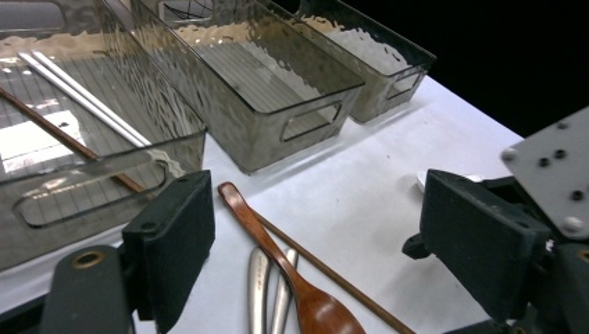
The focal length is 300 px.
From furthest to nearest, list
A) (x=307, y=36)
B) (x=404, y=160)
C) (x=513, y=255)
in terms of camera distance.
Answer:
(x=307, y=36) → (x=404, y=160) → (x=513, y=255)

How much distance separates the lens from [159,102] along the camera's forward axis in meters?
0.28

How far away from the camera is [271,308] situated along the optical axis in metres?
0.22

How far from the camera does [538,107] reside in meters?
0.98

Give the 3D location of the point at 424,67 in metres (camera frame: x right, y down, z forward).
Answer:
(0.189, -0.145, 0.436)

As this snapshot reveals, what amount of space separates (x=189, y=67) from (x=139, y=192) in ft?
0.48

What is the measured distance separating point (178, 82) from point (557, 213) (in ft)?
1.11

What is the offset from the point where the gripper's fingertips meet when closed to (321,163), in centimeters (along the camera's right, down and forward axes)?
(2.1, -1.2, 22.7)

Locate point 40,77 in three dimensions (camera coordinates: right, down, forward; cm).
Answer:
(-26.8, -9.5, 31.6)

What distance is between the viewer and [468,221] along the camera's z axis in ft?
0.26

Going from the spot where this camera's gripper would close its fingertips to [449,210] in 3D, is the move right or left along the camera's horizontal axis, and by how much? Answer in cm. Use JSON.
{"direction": "right", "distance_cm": 3.5}

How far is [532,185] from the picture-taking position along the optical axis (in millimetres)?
143

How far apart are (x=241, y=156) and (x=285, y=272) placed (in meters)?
0.12

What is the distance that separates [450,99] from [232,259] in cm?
49.4

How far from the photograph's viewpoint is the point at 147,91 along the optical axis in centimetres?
29.6

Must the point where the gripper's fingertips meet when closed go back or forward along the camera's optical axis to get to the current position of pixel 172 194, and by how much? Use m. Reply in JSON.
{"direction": "back", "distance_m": 0.031}

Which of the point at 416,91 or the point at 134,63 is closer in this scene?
the point at 134,63

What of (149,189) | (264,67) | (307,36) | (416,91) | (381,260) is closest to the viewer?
(149,189)

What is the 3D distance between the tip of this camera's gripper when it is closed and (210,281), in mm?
151

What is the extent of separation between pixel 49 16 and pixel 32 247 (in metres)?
0.27

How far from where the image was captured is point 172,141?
0.20 m

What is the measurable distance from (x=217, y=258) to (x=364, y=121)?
27.1 centimetres

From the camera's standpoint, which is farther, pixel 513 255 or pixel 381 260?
pixel 381 260

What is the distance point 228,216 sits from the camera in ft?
0.86

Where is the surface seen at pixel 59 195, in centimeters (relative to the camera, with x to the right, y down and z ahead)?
(-18.2, 2.2, 23.1)

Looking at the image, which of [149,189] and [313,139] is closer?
[149,189]

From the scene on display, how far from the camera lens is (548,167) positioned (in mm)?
141
